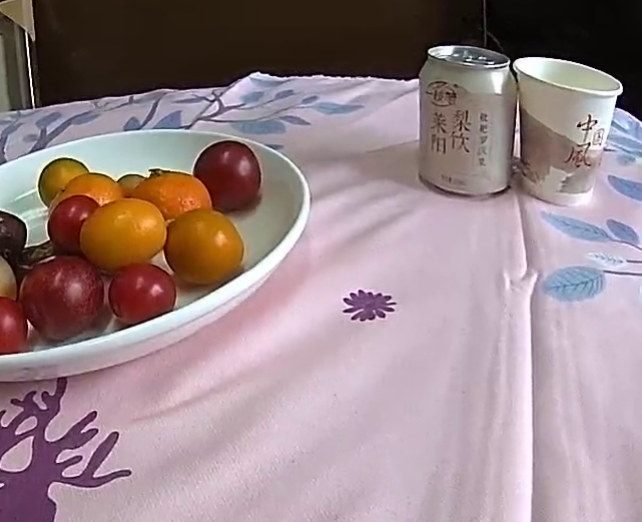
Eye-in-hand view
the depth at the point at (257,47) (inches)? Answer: 44.2
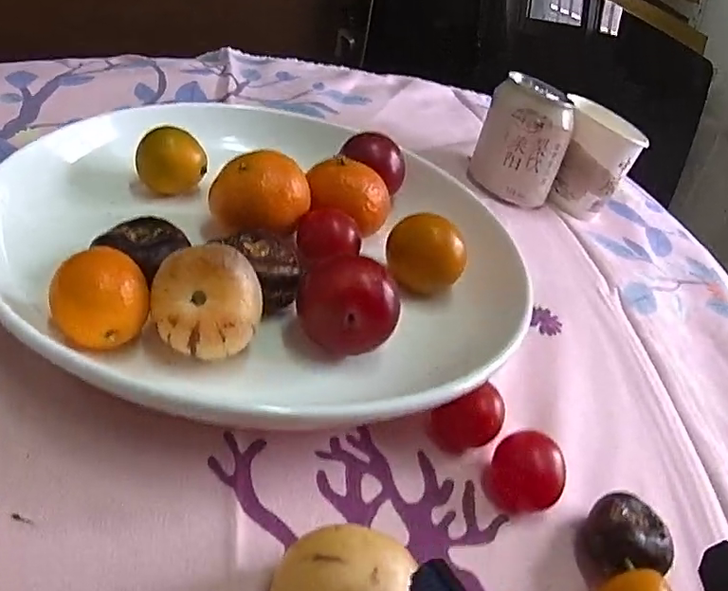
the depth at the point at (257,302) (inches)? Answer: 8.0
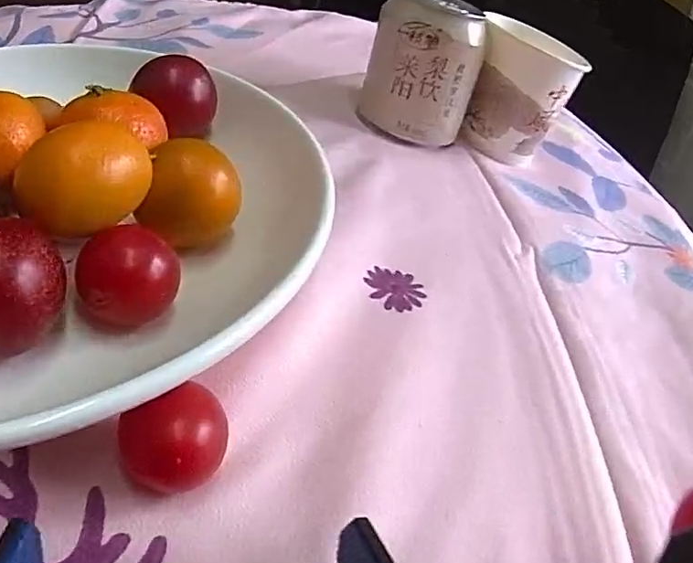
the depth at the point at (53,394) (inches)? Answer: 5.2
